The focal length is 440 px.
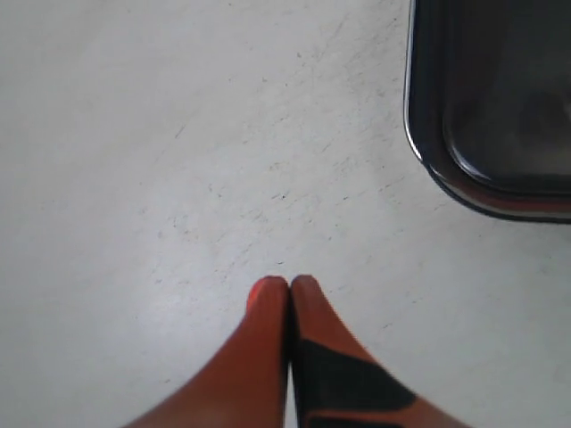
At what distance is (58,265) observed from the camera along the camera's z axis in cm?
34.5

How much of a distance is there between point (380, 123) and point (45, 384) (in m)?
0.314

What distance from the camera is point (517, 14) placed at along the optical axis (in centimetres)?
24.6

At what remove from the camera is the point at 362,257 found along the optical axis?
0.872 feet

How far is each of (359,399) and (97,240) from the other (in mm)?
309

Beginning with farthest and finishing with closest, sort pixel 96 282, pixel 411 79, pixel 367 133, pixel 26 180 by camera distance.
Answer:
pixel 26 180, pixel 96 282, pixel 367 133, pixel 411 79

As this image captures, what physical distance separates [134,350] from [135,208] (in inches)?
4.00

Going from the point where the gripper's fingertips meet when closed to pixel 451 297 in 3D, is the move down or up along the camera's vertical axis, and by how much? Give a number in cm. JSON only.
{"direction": "down", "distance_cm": 2.6}

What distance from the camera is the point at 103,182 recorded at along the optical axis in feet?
1.105

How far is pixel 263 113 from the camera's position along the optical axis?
0.973 ft

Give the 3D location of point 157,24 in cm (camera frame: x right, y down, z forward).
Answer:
(-9.5, -12.7, 33.3)

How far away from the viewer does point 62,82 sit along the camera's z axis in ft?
1.180

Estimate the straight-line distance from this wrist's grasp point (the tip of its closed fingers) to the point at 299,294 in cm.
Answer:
1.9

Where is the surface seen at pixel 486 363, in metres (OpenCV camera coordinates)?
(0.109, 0.091, 0.239)

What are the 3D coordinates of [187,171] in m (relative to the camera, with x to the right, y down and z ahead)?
(-0.069, -0.016, 0.313)

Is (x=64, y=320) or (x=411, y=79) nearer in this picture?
(x=411, y=79)

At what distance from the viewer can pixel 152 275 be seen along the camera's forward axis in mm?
315

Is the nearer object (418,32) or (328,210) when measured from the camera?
(418,32)

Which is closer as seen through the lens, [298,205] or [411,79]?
[411,79]

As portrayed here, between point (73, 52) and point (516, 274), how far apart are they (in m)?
0.355

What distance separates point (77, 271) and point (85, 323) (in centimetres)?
3.9

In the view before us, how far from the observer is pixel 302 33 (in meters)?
0.292

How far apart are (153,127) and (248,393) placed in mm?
287

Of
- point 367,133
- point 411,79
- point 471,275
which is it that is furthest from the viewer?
point 367,133

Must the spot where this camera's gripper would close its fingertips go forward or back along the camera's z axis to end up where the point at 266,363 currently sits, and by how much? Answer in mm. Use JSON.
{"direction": "back", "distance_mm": 44}

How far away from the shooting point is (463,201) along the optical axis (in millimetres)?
205

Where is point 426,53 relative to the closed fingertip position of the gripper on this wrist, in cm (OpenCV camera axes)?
(6.4, -9.7, 8.6)
